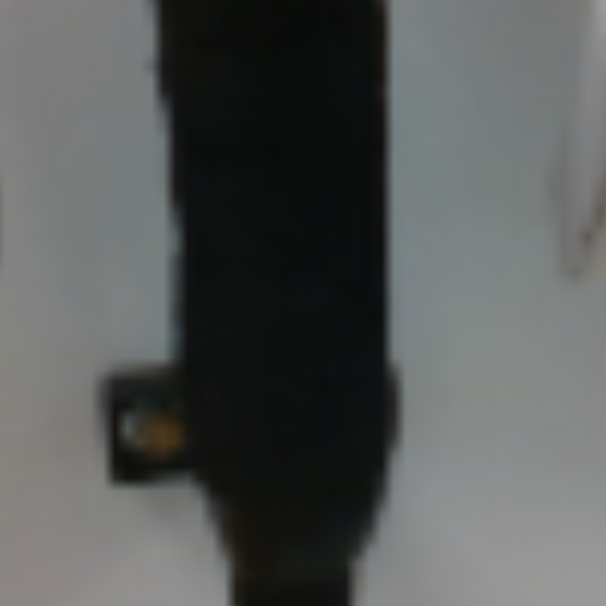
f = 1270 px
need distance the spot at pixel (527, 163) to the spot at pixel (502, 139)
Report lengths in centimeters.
0.9
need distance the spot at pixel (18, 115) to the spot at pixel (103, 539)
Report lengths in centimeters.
10.2
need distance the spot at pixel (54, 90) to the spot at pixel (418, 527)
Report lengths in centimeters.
13.8
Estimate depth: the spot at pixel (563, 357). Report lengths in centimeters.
31.6
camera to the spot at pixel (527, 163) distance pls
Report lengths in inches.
12.2
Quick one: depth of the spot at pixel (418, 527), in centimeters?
32.0
